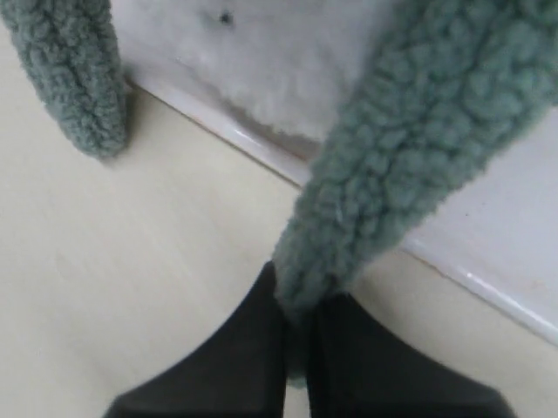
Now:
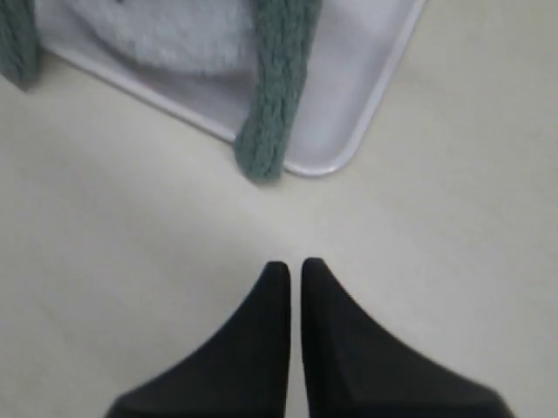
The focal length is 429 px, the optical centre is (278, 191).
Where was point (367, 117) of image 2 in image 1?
out of view
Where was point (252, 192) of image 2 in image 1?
hidden
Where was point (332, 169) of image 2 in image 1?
out of view
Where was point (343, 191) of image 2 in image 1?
out of view
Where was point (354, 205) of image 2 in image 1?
out of view
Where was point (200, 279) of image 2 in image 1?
out of view
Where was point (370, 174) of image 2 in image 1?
out of view
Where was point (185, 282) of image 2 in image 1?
out of view
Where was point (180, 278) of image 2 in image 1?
out of view
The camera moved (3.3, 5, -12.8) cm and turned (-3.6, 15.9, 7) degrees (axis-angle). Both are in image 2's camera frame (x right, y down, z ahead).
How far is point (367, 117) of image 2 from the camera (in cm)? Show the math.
Match in image 1: out of view, so can't triangulate
Estimated depth: about 28.7 cm
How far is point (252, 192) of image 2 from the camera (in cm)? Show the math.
Match in image 1: hidden, so can't triangulate
Estimated depth: about 28.3 cm
